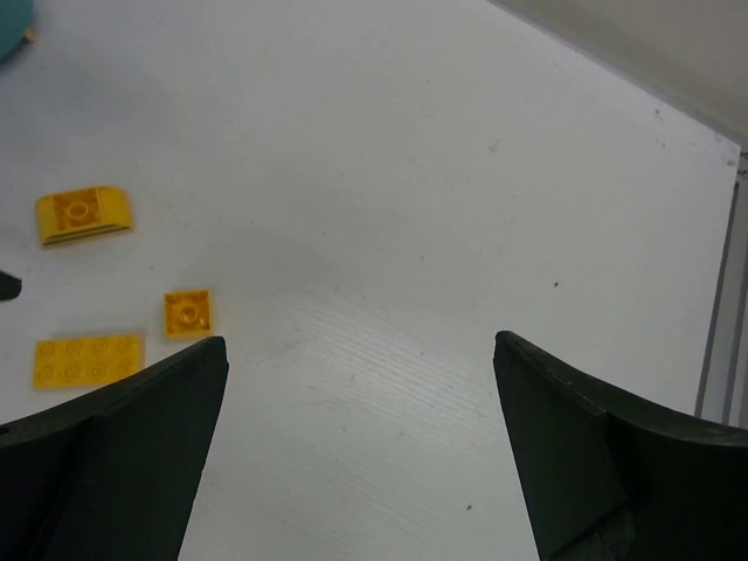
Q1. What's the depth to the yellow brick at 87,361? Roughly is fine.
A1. 307 millimetres

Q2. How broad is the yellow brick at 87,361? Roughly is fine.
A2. 32 millimetres

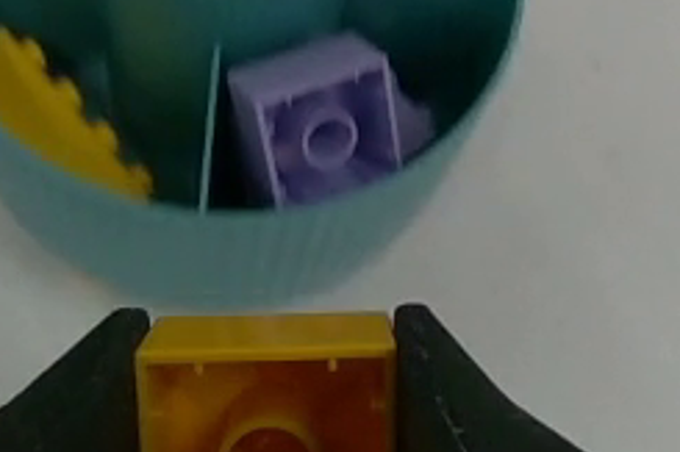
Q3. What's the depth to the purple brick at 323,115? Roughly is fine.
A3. 237 millimetres

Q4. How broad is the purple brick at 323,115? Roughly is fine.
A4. 36 millimetres

